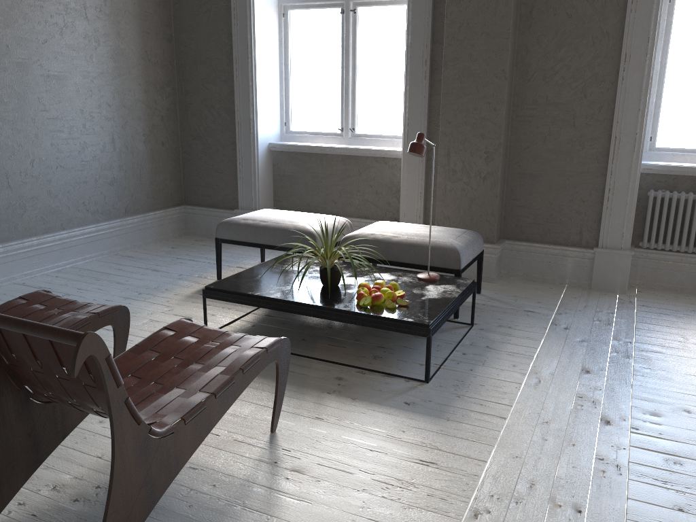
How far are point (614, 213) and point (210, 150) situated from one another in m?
3.49

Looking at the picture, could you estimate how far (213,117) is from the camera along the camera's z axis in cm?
539

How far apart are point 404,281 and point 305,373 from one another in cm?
85

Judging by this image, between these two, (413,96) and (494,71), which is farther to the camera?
(413,96)

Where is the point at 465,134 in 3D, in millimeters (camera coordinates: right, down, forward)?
(660, -910, 4321)

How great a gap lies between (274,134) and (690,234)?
3.51m

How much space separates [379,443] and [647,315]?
2.32 metres

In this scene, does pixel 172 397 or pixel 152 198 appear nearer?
pixel 172 397

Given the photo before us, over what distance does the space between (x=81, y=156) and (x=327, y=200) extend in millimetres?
1995

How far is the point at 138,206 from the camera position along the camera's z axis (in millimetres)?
5240

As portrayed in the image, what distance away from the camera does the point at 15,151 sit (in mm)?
4138

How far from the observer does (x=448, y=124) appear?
4356 mm

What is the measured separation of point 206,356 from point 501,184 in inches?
109

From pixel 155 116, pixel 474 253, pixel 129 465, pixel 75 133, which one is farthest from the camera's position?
pixel 155 116

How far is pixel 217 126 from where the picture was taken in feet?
17.7

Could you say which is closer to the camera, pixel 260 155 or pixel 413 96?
pixel 413 96

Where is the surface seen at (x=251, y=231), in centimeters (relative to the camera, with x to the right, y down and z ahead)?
(-85, -20, 417)

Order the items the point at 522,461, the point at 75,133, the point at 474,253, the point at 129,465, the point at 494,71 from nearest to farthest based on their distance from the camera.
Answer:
the point at 129,465 < the point at 522,461 < the point at 474,253 < the point at 494,71 < the point at 75,133

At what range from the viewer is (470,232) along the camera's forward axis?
400 centimetres

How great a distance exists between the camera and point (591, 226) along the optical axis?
4.31 metres

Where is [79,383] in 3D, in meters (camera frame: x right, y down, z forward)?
(-0.84, 0.35, 1.72)

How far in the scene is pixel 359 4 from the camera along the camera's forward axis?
16.5 feet

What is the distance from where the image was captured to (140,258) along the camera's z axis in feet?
16.2
